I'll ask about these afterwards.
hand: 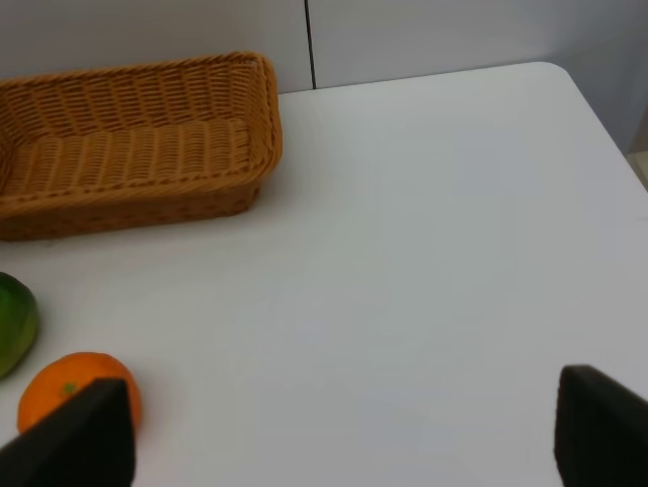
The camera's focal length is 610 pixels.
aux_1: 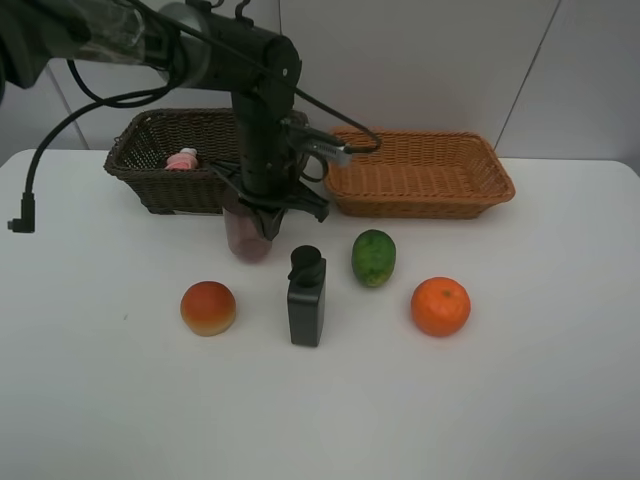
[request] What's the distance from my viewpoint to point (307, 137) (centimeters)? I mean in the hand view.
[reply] 62 cm.
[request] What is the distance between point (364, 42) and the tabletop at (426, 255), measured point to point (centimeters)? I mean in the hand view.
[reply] 27 cm.
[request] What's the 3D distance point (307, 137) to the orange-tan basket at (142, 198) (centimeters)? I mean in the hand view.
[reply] 20 cm.
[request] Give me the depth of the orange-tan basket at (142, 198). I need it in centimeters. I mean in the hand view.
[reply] 49 cm.
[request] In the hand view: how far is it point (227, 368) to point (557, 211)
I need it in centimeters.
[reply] 30 cm.
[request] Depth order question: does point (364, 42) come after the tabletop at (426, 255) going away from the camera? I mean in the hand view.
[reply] Yes.
